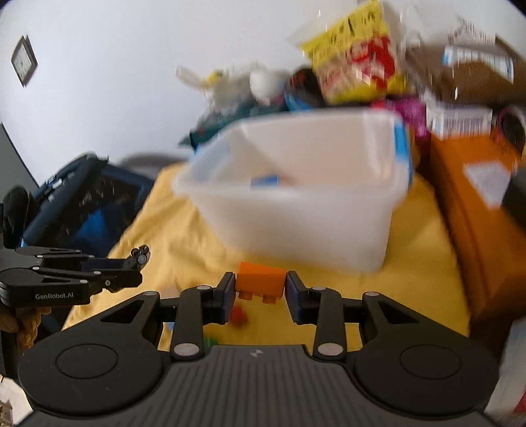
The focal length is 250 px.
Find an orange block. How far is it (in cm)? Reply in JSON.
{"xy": [263, 280], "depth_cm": 12.8}
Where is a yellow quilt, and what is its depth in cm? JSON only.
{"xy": [419, 275], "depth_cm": 23.9}
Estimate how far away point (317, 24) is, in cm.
46.1
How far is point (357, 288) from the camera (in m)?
0.264
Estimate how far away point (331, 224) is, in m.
0.231
